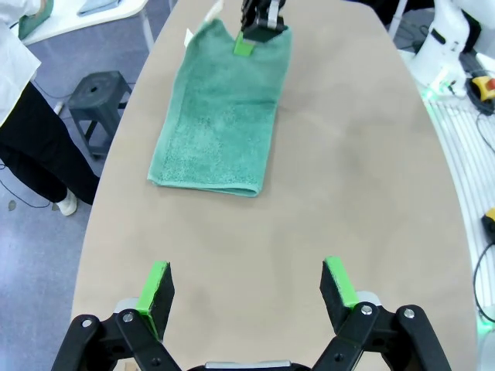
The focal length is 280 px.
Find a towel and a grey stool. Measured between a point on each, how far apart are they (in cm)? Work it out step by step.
Towel: at (213, 143), depth ~ 43.5 cm
Grey stool: at (95, 100), depth ~ 115.9 cm
Difference across the image ~ 76.3 cm
Depth difference = 115.9 - 43.5 = 72.4 cm
Total distance = sqrt(difference across the image**2 + depth difference**2) = sqrt(76.3**2 + 72.4**2) = 105.2 cm
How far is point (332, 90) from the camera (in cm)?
49.3
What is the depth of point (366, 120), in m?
0.459
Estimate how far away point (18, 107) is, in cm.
61.1
